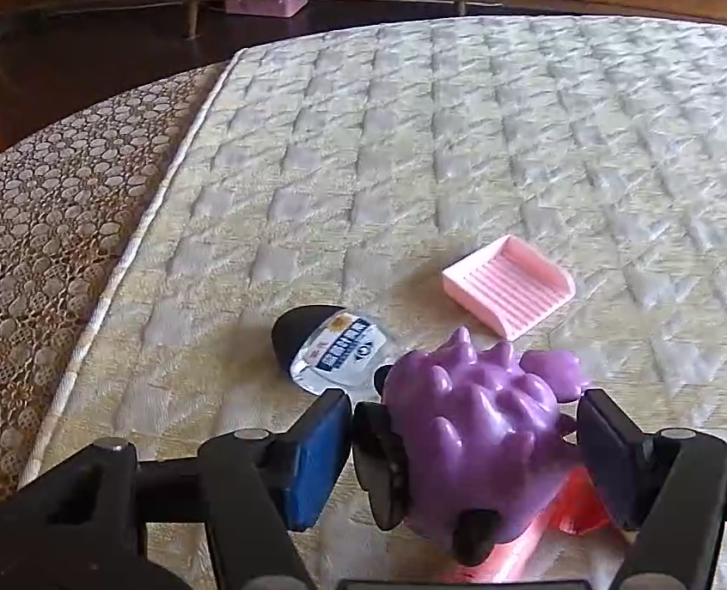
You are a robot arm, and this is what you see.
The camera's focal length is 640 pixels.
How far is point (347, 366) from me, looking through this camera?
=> ~237 millimeters
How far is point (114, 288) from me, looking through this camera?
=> ~298 millimeters
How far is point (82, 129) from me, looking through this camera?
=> ~427 millimeters
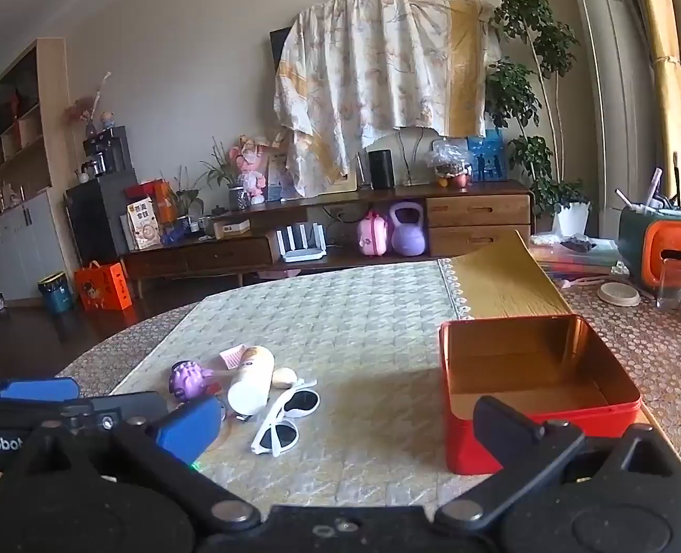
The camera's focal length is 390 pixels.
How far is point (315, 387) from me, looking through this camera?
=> ~470 millimeters
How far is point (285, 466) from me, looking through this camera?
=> ~343 millimeters
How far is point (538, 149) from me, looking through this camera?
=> ~1692 millimeters
